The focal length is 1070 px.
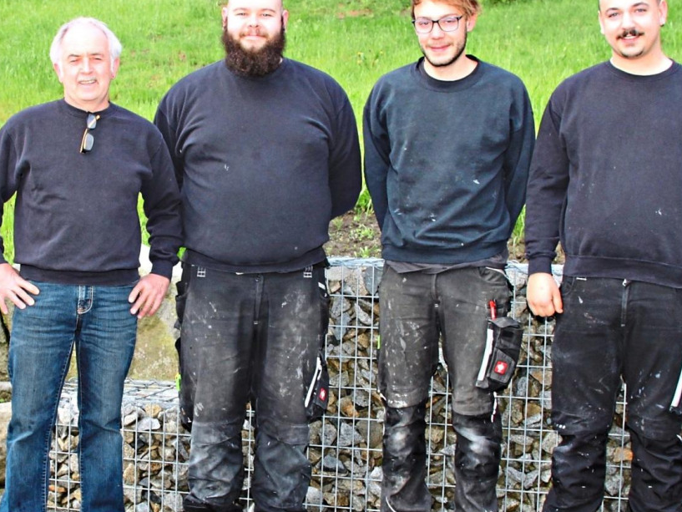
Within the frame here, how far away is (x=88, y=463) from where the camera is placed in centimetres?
381

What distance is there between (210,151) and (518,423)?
157 cm

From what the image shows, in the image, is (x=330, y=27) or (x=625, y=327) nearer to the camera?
(x=625, y=327)

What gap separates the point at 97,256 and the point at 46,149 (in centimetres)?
40

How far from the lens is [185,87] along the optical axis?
391cm

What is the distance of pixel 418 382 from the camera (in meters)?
3.74

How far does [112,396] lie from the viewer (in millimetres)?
3765

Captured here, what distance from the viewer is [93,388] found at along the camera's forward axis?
3.75 metres

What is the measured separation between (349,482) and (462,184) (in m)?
1.39

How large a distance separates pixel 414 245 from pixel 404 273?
0.36 ft

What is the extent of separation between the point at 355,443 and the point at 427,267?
0.98 meters

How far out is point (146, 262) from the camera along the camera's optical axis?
18.3ft

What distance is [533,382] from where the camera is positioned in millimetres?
4112

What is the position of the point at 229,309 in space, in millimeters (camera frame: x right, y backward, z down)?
(-392, -3789, 189)

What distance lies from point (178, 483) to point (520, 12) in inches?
487

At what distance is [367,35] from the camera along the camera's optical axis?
14.1m

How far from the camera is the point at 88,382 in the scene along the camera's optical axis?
3.76 metres

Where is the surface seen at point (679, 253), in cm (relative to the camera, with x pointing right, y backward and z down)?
(110, -343, -1)

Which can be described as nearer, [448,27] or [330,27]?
[448,27]

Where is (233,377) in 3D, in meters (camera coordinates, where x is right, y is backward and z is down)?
(-0.39, -3.84, 0.44)
